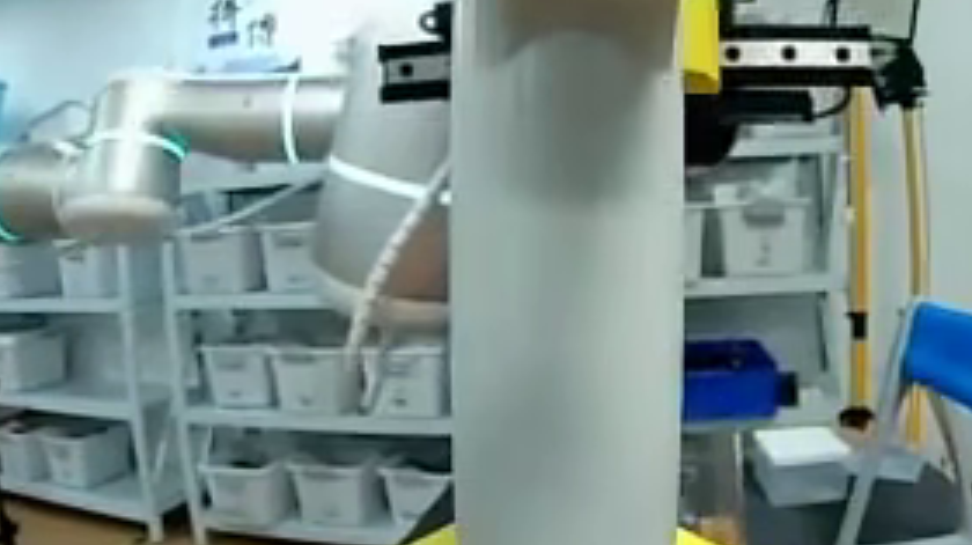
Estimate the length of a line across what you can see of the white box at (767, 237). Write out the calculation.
True size: about 28.0 cm
Edge pixels: (716, 237), (807, 237)
Size in the image = 807 - 716 = 91 px
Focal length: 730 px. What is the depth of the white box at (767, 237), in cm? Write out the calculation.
Distance = focal length * true size / size in the image = 730 * 28.0 / 91 = 224.6 cm
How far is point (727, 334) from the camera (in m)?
2.705
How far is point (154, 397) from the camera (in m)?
2.718
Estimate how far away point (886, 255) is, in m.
2.562
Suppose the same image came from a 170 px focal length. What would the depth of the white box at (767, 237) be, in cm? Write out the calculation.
Distance = focal length * true size / size in the image = 170 * 28.0 / 91 = 52.3 cm
